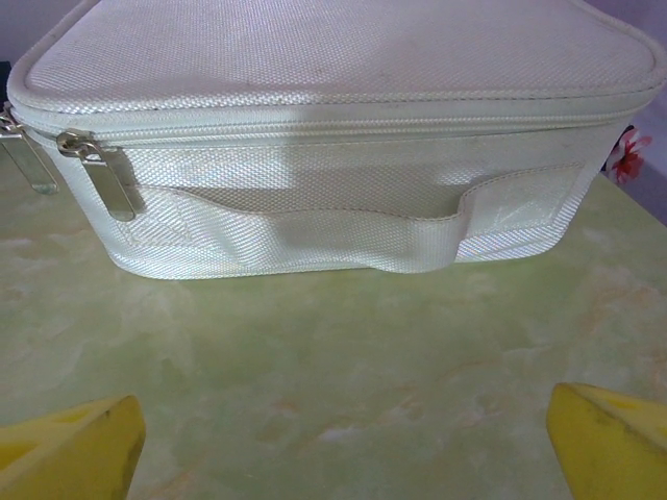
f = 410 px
The surface at <424, 118> closer than the surface at <178, 218>? Write 1 for yes and 0 for no.
1

Need the farther of the surface at <276, 68> and the surface at <383, 233> from the camera.
The surface at <383, 233>.

quick q: the surface at <72, 373> under 10 cm from the cam? Write 1 for yes and 0 for no.
0

Depth reading at the surface at <295, 350>?
17.6 cm.

What's the distance to the surface at <623, 207> from the camera position?
23.7 cm.

